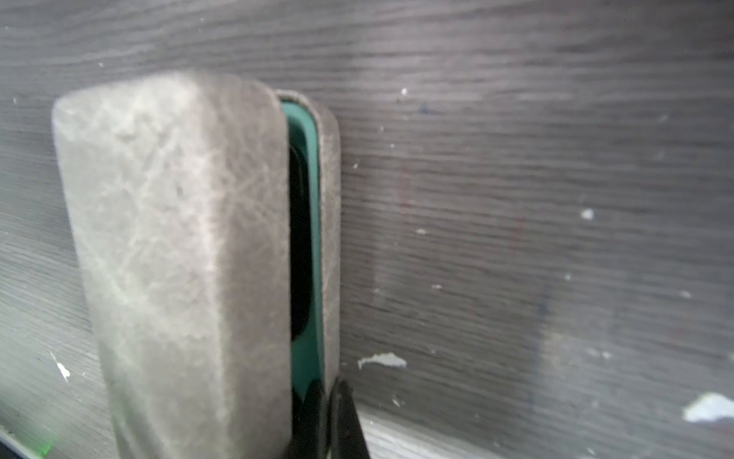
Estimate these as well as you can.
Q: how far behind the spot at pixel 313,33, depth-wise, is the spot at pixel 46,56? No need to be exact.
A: 3 cm.
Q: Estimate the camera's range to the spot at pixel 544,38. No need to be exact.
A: 6 cm.
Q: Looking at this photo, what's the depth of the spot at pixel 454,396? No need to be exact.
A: 9 cm.
